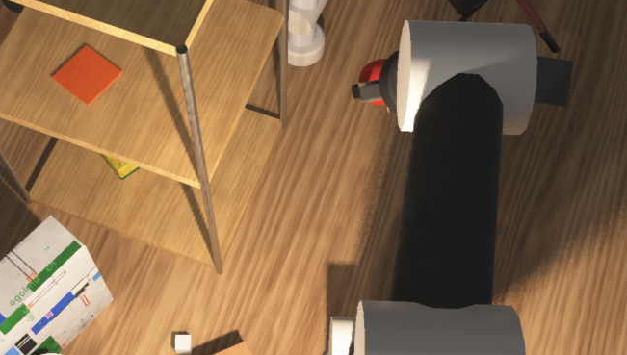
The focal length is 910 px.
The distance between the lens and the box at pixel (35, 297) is 1068 millimetres.
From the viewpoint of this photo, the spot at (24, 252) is 1079 millimetres away.
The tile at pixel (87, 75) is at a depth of 1091 millimetres.
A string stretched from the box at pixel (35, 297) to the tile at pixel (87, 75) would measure 271 millimetres.
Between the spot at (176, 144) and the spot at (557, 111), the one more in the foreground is the spot at (176, 144).
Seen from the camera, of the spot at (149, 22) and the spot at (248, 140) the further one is the spot at (248, 140).
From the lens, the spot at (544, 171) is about 1391 millimetres away.
